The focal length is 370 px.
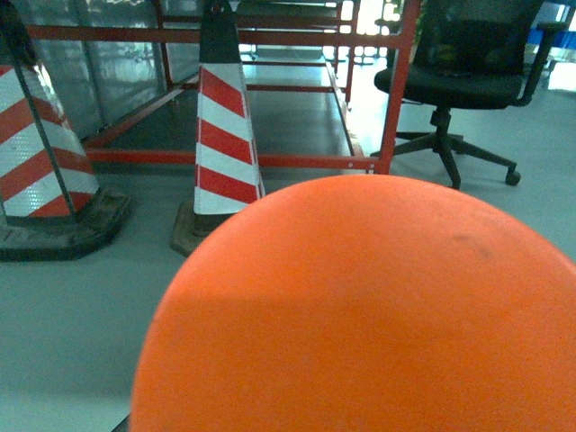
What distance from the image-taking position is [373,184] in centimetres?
9.1

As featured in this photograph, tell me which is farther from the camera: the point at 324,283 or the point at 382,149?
the point at 382,149

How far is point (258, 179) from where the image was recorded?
1072 millimetres

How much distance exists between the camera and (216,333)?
65 mm

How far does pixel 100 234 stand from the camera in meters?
1.061

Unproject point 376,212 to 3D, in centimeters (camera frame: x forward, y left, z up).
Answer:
(8.1, -1.9, 0.2)

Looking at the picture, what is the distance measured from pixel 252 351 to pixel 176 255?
107.0 cm

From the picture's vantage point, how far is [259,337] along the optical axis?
0.206ft

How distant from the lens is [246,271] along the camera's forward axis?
72mm

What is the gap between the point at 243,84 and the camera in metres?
0.981

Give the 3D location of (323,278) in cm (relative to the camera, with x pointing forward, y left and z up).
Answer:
(6.8, -0.6, -1.0)

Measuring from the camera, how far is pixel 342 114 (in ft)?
6.362

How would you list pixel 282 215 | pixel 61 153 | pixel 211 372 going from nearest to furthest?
pixel 211 372 < pixel 282 215 < pixel 61 153

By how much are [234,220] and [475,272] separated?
0.055 m

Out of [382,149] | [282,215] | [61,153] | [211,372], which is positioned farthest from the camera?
[382,149]

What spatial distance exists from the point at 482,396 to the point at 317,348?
27 mm

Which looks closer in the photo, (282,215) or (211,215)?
(282,215)

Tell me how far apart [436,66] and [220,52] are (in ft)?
3.593

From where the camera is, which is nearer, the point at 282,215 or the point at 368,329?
the point at 368,329

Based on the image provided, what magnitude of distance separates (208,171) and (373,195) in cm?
98.4

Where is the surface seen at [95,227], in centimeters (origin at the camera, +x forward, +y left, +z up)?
(107.7, 58.8, -1.0)

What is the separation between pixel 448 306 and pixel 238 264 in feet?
0.133

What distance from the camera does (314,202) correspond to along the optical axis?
0.084 m
